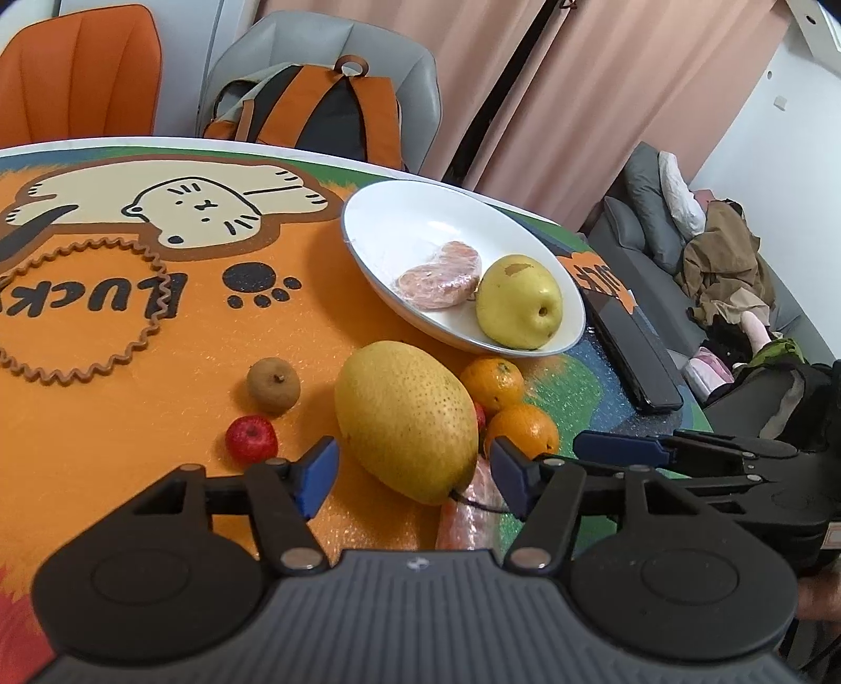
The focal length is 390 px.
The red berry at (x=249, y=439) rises 2.1 centimetres from the work surface.
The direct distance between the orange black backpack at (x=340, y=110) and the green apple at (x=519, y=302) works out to 55.8 centimetres.
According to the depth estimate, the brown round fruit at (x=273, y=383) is 17.6 centimetres from the camera.
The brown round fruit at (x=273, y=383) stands 2.4 centimetres high.
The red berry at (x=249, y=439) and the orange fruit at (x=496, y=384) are 13.6 centimetres apart.
